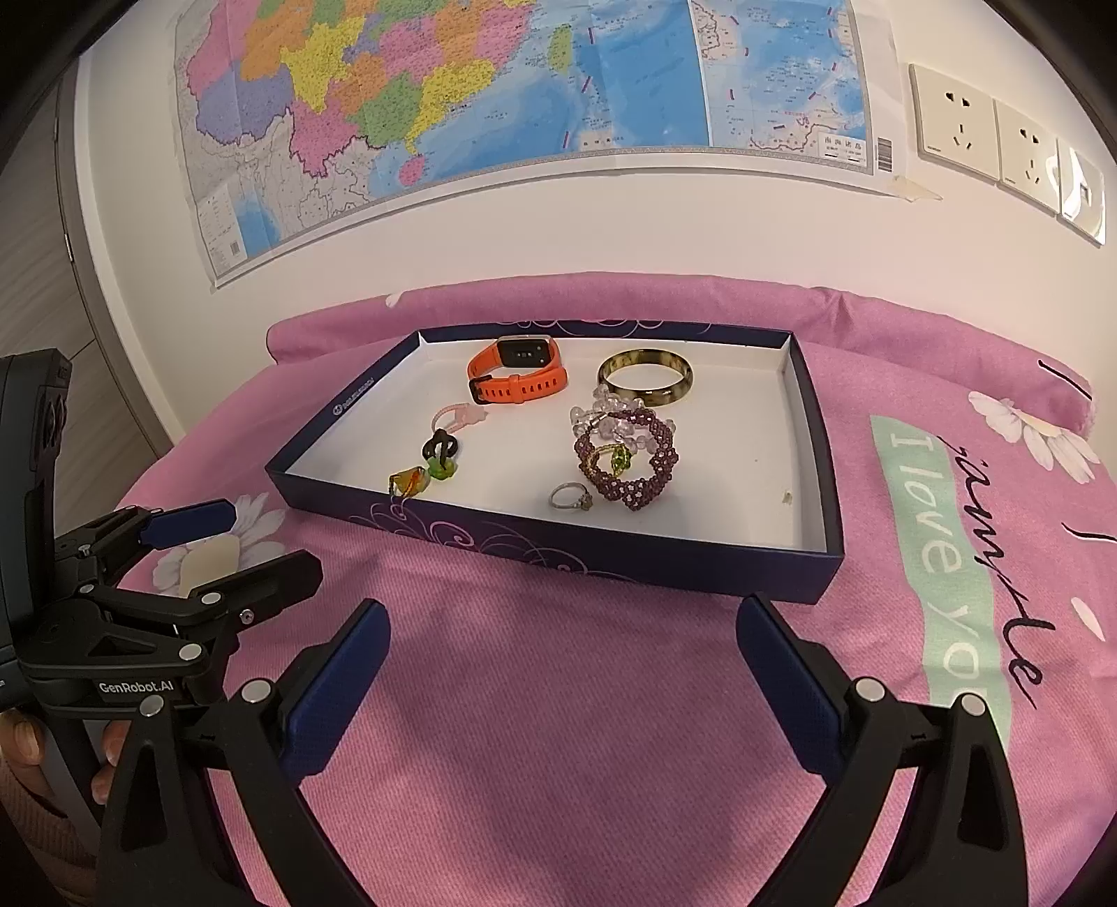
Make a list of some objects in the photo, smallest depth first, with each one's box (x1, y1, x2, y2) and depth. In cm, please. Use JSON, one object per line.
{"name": "dark blue box", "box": [267, 322, 844, 604], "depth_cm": 18.3}
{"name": "purple beaded bracelet", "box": [574, 408, 679, 511], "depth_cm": 19.4}
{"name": "brown bangle", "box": [598, 349, 693, 407], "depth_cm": 24.4}
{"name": "pink hair tie", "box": [431, 403, 487, 434], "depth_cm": 26.7}
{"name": "orange smart watch", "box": [467, 336, 568, 405], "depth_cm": 29.5}

